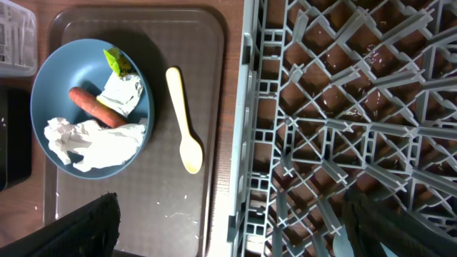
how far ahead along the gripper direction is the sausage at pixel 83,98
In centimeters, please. 26.6cm
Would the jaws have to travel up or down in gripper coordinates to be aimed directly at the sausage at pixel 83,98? down
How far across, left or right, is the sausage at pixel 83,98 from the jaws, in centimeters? 22.1cm left
